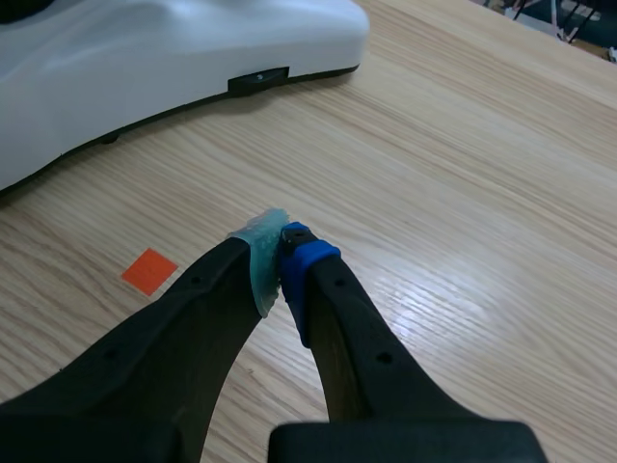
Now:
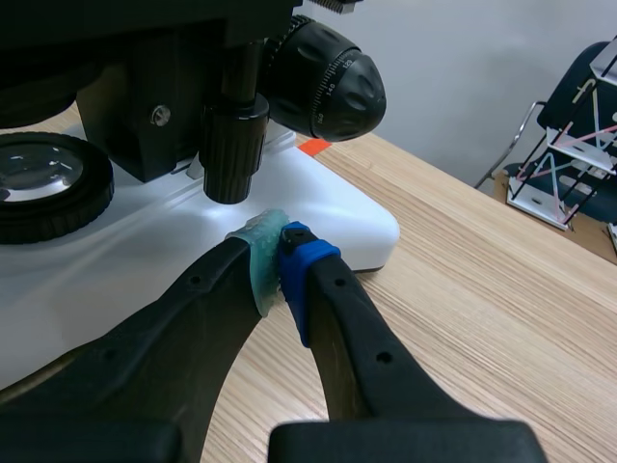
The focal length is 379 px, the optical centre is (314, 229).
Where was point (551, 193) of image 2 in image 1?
[550, 20]
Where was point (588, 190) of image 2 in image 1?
[588, 12]
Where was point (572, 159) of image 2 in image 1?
out of view
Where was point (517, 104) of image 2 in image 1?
out of view
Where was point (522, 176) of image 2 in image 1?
[517, 6]
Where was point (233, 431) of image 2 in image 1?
[231, 208]
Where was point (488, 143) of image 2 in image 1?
out of view
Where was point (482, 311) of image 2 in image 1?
[459, 104]
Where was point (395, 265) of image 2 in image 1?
[372, 70]
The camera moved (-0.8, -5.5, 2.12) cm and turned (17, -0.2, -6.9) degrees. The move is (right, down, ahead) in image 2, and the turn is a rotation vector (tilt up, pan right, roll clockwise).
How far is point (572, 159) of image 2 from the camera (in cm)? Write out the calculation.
Match in image 1: out of view, so can't triangulate
Estimated depth ≈ 91.9 cm
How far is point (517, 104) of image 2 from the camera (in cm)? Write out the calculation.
Match in image 1: out of view, so can't triangulate
Estimated depth ≈ 111.0 cm
